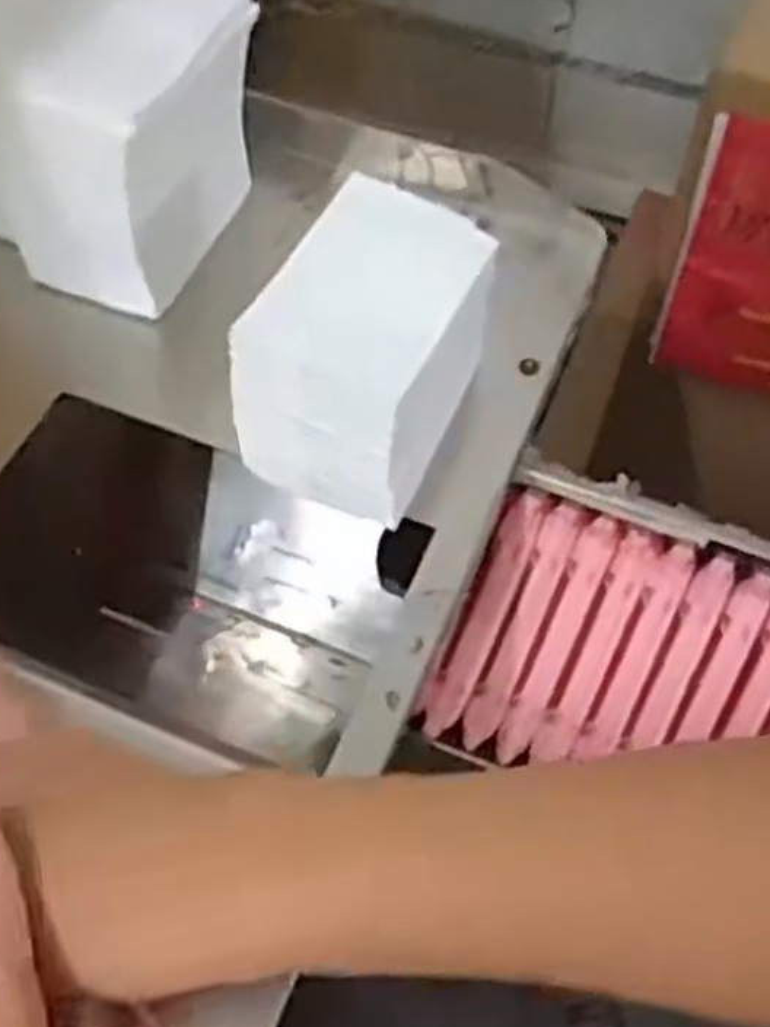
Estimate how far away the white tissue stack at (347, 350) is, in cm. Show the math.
Edge pixels: (426, 199), (289, 492)
Actual span ~ 12.8 cm
Span in the image = sqrt((426 - 289)**2 + (492 - 199)**2) = 323 px
Focal length ~ 1130 px
Distance from the camera = focal length * actual span / span in the image = 1130 * 12.8 / 323 = 44.8 cm
